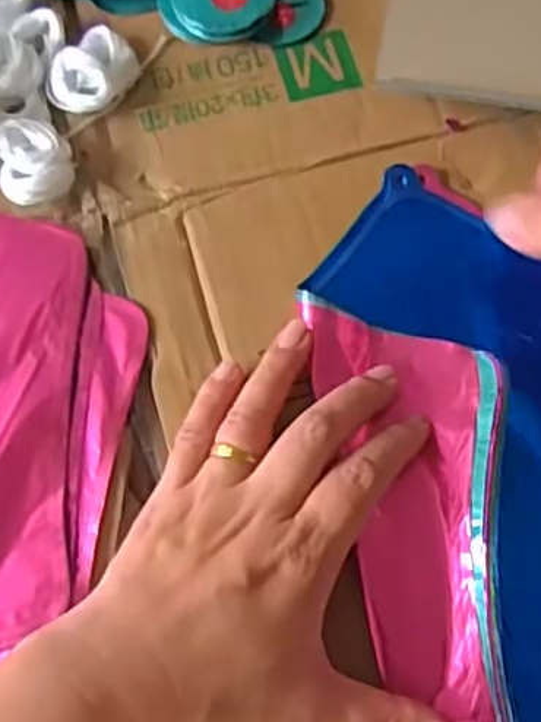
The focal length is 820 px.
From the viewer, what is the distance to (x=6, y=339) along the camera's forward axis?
0.340 metres

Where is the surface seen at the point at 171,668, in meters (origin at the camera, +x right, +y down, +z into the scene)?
(-0.030, 0.095, 0.245)

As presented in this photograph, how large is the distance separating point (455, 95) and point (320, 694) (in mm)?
264

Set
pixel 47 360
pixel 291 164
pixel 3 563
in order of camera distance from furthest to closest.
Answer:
pixel 291 164, pixel 47 360, pixel 3 563

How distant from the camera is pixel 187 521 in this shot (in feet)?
0.930

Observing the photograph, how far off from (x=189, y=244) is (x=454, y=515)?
157 millimetres

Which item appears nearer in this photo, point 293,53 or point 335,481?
point 335,481

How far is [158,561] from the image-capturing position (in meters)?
0.271

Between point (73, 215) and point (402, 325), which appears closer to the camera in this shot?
point (402, 325)

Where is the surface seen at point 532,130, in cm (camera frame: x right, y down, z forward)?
(11.5, -9.8, 36.8)

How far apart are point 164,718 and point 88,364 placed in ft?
0.491

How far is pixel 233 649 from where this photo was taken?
252 millimetres

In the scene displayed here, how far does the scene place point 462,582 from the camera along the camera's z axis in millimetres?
292

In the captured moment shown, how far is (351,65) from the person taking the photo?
391mm

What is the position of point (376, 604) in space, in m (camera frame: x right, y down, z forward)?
(0.039, 0.091, 0.295)

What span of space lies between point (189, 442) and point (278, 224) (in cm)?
10.7

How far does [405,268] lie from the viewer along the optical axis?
1.132 ft

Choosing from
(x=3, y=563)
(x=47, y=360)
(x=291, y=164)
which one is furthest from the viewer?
(x=291, y=164)

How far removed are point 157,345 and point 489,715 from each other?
7.58 inches

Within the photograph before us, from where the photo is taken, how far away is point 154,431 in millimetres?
334

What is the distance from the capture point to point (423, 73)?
1.262ft

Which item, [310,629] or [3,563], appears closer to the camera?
[310,629]

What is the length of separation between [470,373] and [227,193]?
12.9cm
